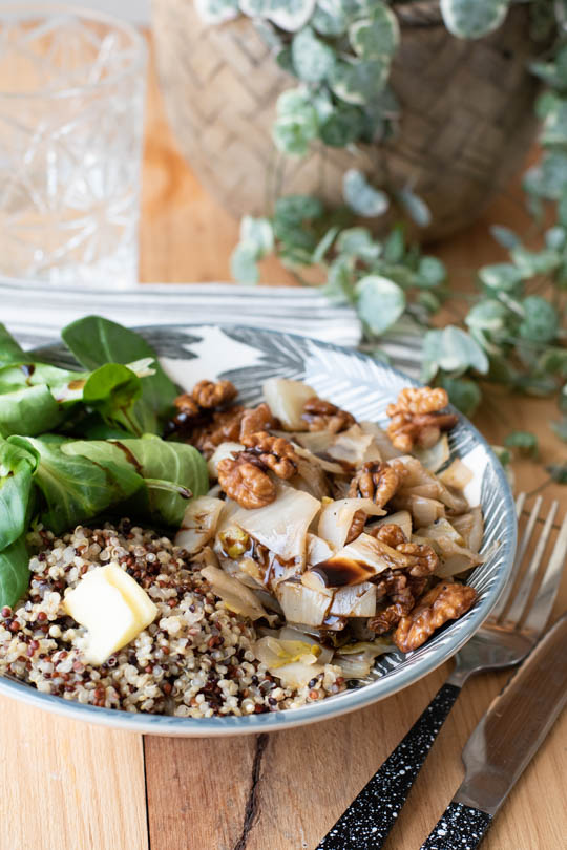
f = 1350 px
how big is the fork tine at 518,556 lengthwise
Answer in cm.
=> 4.8 cm
The fork tine at 518,556 to the green salad leaf at 153,470, how far, in cm?
=> 14.9 cm
The pat of butter width, in cm?
=> 2.8 cm
Let me know the depth of the pat of butter. Answer in cm.
=> 41.4 cm
Set the gripper width for the green salad leaf at 153,470: how wide is it, in cm?
=> 2.9 cm
